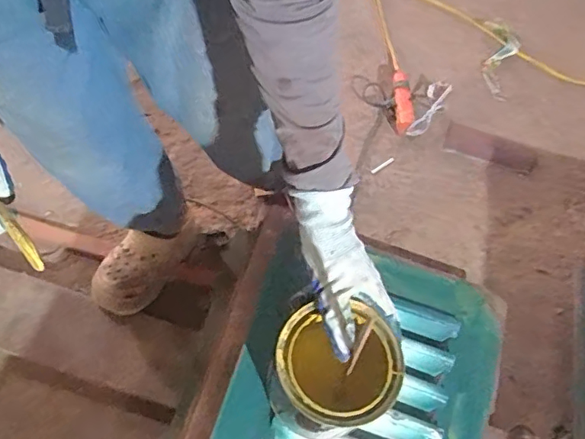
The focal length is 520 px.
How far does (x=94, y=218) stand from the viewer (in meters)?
1.126

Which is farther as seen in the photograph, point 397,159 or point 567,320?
point 397,159

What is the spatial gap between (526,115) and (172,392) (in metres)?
1.056

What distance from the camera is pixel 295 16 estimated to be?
38.9 centimetres

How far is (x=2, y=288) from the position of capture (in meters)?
0.951

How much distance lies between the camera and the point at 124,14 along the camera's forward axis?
552 mm

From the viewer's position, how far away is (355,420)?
0.440 meters

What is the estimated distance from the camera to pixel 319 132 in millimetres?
445

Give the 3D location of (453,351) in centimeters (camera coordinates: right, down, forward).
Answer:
(18.4, 15.1, 60.2)

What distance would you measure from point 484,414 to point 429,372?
0.072 meters

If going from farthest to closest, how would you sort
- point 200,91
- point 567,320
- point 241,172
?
point 567,320 > point 241,172 > point 200,91

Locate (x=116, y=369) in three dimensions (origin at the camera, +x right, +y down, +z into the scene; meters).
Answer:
(-0.320, 0.273, 0.930)

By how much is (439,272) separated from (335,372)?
0.188m

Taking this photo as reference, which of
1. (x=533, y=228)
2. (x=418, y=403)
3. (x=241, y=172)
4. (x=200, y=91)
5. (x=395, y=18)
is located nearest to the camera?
(x=418, y=403)

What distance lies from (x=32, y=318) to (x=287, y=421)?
1.954ft

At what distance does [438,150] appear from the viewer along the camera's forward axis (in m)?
1.264

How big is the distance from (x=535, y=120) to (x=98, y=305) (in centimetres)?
109.1

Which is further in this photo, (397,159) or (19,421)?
(397,159)

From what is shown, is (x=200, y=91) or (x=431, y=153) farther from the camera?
(x=431, y=153)

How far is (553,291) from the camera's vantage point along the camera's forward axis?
1.105 meters

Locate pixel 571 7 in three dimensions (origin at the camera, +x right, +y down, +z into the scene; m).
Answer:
(0.768, -0.584, 1.483)

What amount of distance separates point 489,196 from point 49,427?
1031 millimetres

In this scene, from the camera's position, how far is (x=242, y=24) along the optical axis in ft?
1.362
